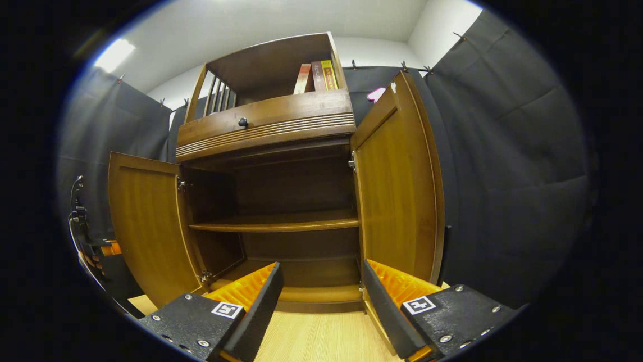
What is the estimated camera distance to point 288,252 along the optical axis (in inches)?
32.02

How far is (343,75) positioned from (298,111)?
0.709 feet

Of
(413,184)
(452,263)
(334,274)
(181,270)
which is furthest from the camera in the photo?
(452,263)

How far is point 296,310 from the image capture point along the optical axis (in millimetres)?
471

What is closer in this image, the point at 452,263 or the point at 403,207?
the point at 403,207

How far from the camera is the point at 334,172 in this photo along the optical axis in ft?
2.589

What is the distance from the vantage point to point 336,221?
1.474 feet

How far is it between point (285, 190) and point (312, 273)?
16.80 inches

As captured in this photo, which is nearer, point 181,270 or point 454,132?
point 181,270

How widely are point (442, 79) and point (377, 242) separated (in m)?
1.252

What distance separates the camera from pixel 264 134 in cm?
42.5

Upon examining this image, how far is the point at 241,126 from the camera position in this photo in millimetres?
419

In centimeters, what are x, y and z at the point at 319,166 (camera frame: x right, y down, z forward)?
(-1.0, -7.2, 79.1)

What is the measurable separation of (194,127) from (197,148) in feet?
0.293

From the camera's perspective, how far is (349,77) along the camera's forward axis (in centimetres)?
101.0

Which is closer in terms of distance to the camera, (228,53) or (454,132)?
(228,53)

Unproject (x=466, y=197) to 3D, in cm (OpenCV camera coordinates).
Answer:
(82.3, 10.9, 77.5)

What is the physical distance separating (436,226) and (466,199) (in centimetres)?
97.0

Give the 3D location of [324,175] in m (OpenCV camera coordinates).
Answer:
(0.013, -0.029, 0.790)

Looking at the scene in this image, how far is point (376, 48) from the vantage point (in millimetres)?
1352

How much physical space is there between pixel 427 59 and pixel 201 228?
2486 millimetres

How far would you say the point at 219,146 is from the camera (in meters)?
0.433

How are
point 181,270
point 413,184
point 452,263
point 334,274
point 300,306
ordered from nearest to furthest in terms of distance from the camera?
point 413,184 < point 181,270 < point 300,306 < point 334,274 < point 452,263
